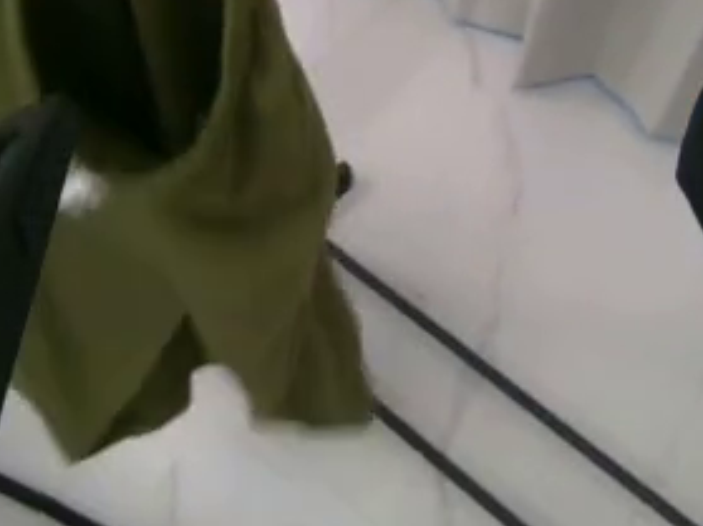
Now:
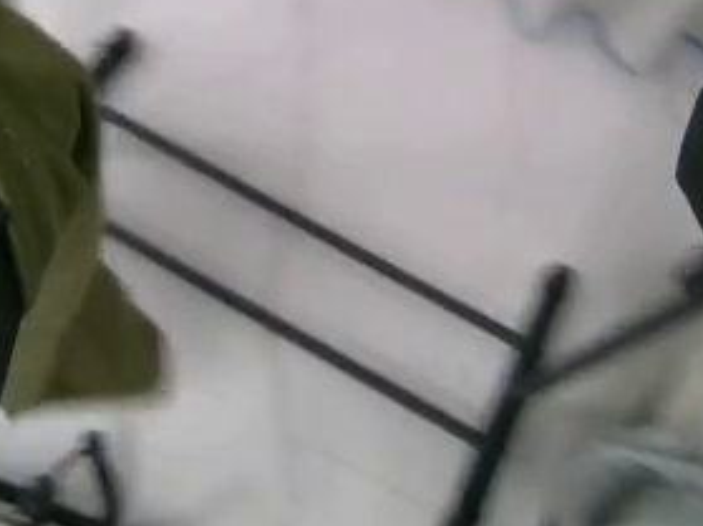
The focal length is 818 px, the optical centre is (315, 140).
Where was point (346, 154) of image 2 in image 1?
[538, 311]
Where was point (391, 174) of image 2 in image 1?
[582, 338]
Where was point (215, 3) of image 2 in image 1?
[428, 150]
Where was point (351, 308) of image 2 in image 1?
[526, 466]
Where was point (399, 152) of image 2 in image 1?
[592, 317]
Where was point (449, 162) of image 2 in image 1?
[644, 335]
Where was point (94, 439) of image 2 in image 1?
out of view
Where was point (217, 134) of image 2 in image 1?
[415, 272]
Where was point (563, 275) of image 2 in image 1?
out of view
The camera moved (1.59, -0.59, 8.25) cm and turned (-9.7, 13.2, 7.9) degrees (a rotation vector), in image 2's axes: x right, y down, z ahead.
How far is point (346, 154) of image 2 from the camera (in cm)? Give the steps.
Same point in image 1: (538, 311)
Lens distortion: small
Without the rotation = (538, 311) rotated by (9.7, -13.2, -7.9) degrees = (353, 149)
Disparity in x = 353 - 346 = 7 px, too small to triangulate
Depth by eye ≈ 117.3 cm
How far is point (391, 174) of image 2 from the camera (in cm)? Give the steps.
Same point in image 1: (582, 338)
Lens distortion: small
Without the rotation = (582, 338) rotated by (9.7, -13.2, -7.9) degrees = (395, 167)
Disparity in y = 167 - 174 = -7 px, too small to triangulate
Depth by eye ≈ 116.6 cm
